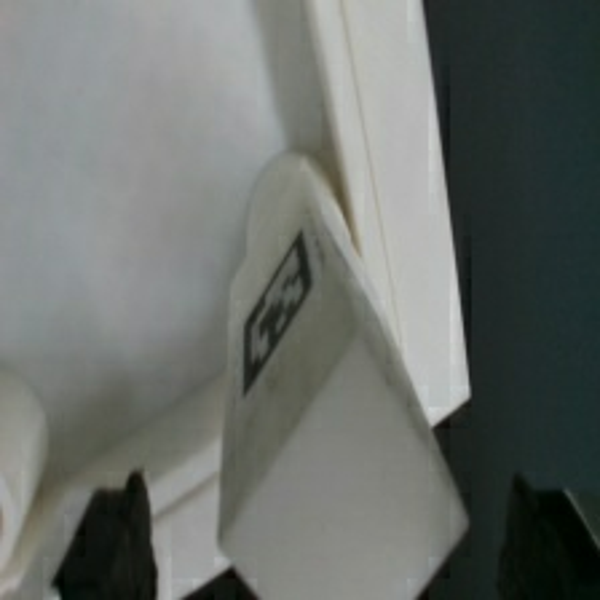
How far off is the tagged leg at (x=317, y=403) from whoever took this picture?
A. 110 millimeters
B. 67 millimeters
B.
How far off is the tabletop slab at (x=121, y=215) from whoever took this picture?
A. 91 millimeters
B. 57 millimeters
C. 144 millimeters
C.
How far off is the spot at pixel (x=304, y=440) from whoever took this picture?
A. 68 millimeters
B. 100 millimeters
A.
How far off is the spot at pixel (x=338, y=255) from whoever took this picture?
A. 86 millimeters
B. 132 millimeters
A.
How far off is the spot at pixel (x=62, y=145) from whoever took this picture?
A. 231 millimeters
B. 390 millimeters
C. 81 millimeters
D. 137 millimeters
D.
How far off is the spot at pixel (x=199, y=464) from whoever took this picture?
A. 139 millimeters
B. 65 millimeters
A.
